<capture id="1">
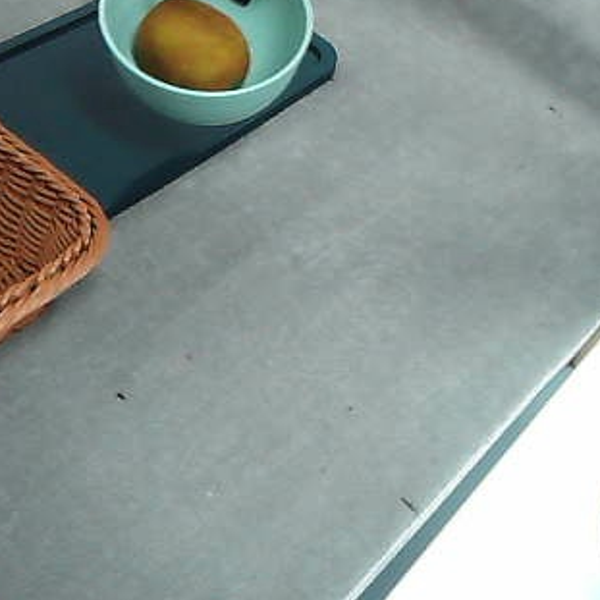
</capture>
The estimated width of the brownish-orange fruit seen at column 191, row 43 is 0.073m.
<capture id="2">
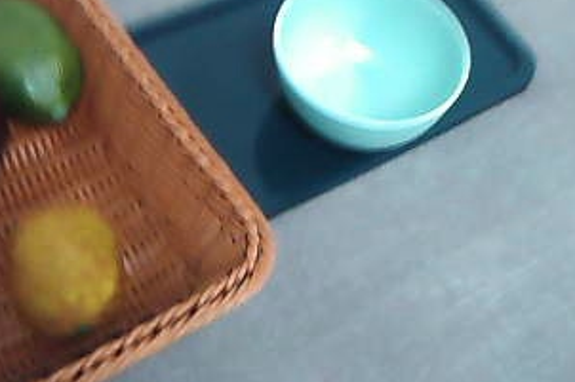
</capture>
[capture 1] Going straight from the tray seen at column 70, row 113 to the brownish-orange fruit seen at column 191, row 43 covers 0.094m.
